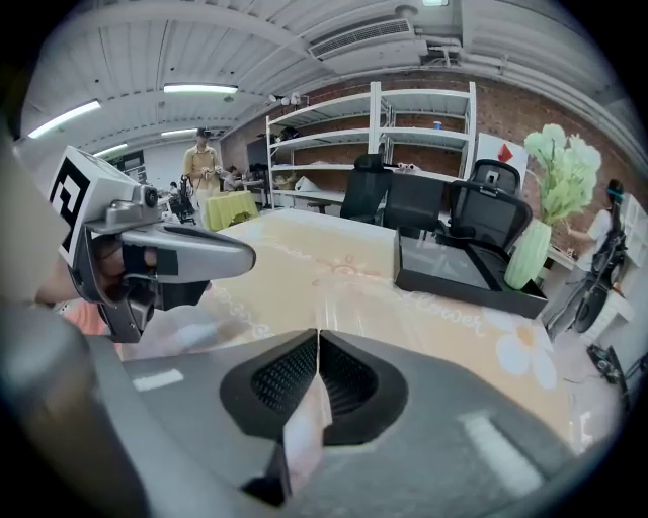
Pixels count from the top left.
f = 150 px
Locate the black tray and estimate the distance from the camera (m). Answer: (460, 287), 0.17 metres
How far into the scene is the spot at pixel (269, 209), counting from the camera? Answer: Roughly 3.00 metres.
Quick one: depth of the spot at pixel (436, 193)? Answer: Its depth is about 1.04 metres.
